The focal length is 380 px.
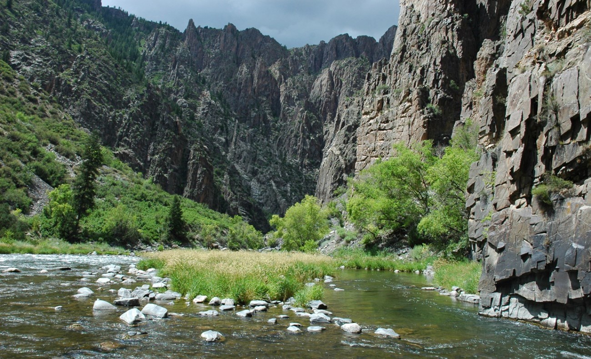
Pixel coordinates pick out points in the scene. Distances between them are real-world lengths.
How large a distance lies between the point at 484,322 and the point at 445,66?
219 ft

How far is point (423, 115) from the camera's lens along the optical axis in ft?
221

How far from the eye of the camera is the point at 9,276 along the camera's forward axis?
17.6 meters

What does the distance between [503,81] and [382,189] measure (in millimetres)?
21649

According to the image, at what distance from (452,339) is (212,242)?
7134cm

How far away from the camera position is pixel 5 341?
7543 millimetres

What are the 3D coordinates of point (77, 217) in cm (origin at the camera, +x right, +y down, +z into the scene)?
(-2905, 512, 5062)

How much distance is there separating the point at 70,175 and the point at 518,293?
64652 mm

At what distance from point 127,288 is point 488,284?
13.9 metres

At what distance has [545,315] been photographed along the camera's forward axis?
36.6ft

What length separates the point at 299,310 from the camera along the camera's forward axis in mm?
12523

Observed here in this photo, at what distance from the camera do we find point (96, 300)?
11.4m

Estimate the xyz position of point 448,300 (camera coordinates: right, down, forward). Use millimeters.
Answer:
(6442, 5102, 16000)

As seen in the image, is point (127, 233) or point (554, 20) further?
point (127, 233)

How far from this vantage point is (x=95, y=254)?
40.2 metres

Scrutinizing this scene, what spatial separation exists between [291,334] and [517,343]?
221 inches

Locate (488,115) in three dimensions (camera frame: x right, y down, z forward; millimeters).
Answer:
(11845, -3930, 23375)

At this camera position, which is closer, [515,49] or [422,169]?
[515,49]

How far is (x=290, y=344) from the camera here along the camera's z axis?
8.61 meters

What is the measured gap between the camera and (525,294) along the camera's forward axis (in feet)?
38.0

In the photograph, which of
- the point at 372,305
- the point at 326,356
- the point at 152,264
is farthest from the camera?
the point at 152,264

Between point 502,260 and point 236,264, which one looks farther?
point 236,264

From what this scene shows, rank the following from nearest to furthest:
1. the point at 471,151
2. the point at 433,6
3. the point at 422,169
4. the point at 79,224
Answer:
the point at 471,151 → the point at 422,169 → the point at 79,224 → the point at 433,6
